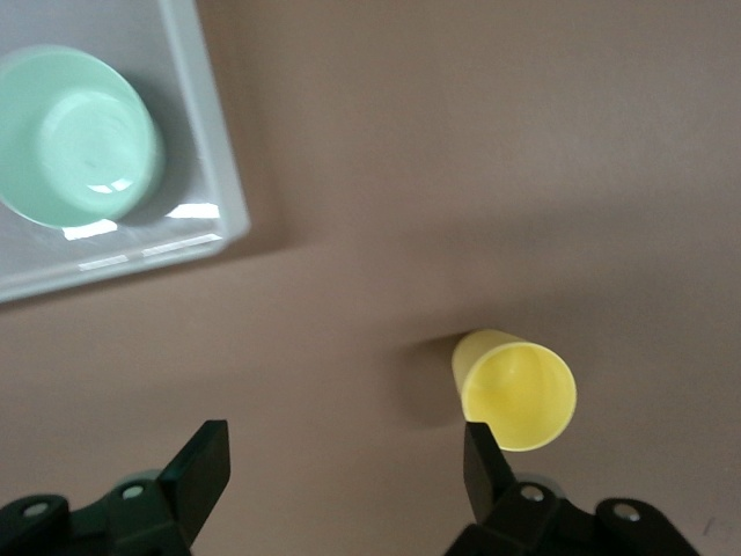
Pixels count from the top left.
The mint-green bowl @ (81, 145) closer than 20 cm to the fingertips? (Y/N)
N
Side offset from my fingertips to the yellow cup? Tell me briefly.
Probably 12.2 cm right.
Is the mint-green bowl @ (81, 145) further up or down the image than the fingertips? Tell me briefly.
In the image, the mint-green bowl @ (81, 145) appears further up.
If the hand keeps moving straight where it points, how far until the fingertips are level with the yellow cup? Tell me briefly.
18.8 cm ahead.
